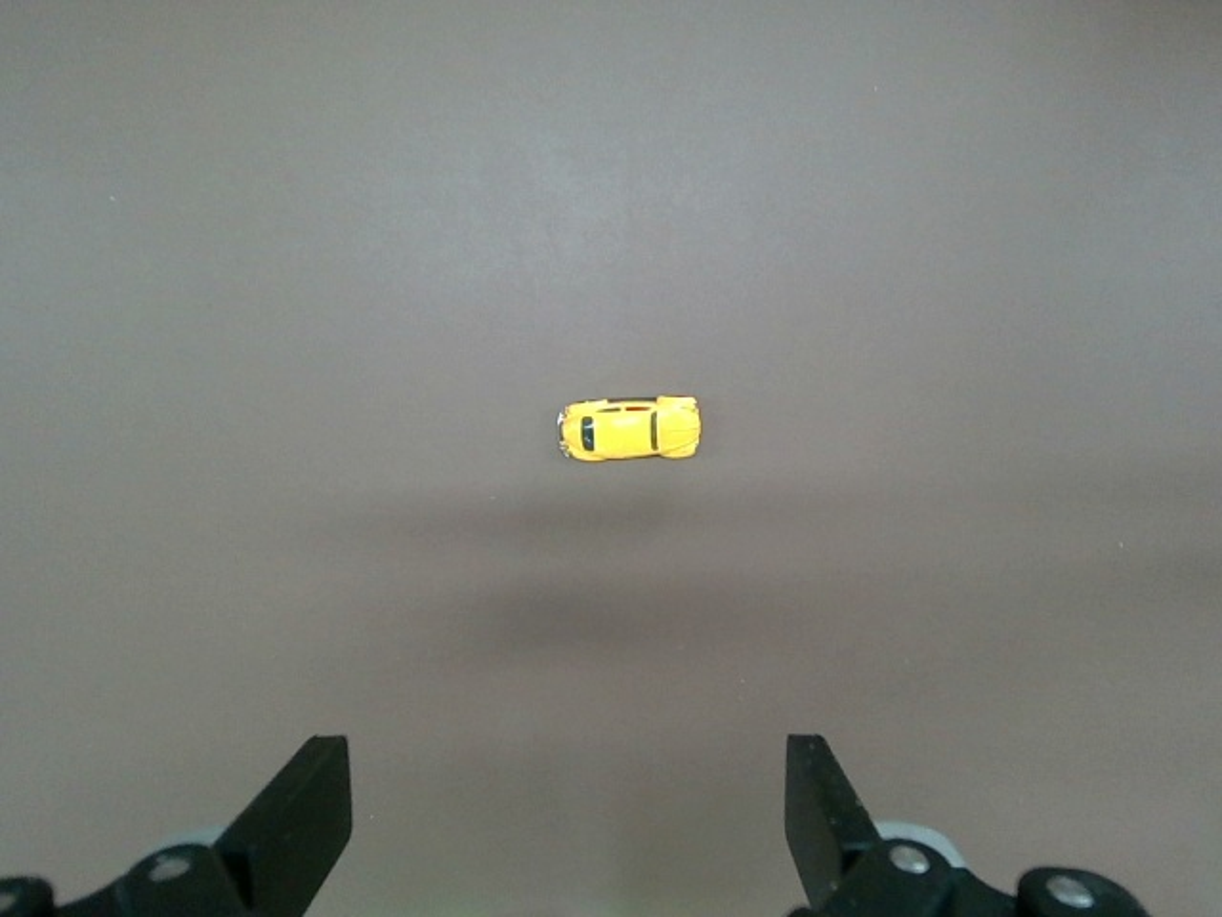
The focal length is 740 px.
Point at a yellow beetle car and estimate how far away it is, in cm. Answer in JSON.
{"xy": [608, 428], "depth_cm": 55.5}
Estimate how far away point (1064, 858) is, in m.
0.669
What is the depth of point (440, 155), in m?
0.543
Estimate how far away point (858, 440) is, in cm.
59.3
